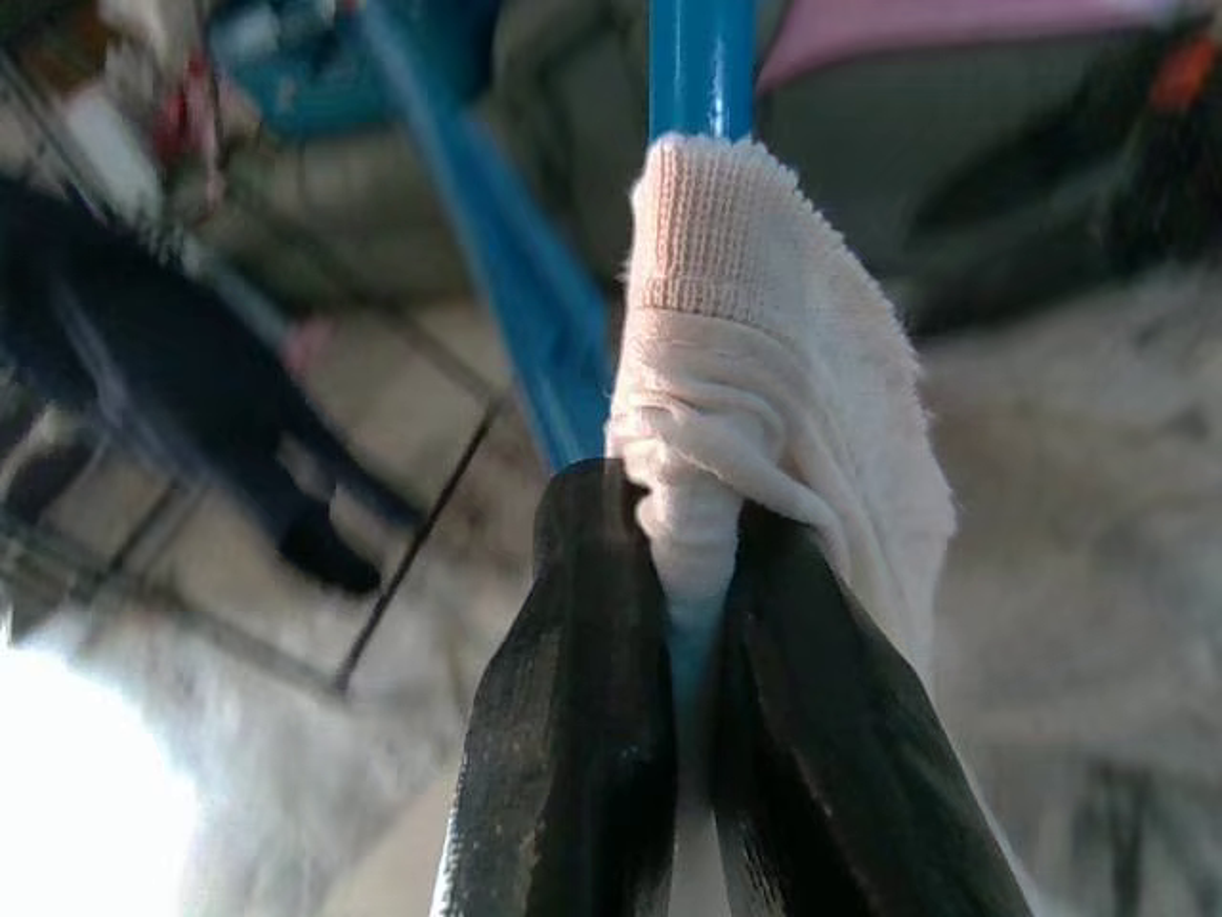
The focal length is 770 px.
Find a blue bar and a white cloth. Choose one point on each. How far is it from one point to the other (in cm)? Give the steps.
Blue bar: pixel (701, 39), depth: about 8.0 cm
White cloth: pixel (766, 386), depth: about 7.2 cm
Offset across the image: about 3.8 cm
Depth offset = 8.0 - 7.2 = 0.8 cm
Distance = sqrt(offset across the image^2 + depth offset^2) = sqrt(3.8^2 + 0.8^2) = 3.9 cm
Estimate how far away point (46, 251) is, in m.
0.47
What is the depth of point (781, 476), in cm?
7.3
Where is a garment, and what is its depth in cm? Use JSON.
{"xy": [121, 339], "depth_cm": 49.4}
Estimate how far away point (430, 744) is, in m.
1.03
